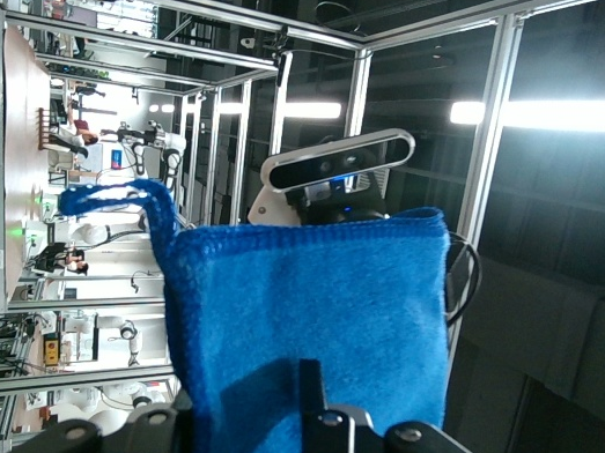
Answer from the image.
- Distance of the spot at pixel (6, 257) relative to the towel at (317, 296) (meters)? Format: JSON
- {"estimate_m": 2.136}
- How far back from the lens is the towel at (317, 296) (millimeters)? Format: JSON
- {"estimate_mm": 145}
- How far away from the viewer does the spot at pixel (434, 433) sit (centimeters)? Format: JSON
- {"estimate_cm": 11.0}
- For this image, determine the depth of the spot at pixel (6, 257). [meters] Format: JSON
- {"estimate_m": 1.856}
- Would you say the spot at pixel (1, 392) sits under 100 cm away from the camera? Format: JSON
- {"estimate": false}
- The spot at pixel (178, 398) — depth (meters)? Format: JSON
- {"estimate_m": 0.130}
